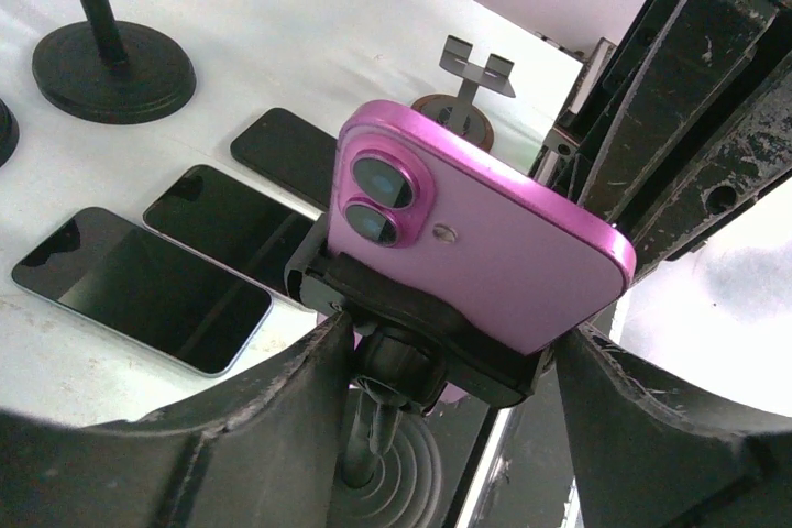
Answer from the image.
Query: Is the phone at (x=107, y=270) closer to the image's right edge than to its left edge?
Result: No
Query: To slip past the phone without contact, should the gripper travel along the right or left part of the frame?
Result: Right
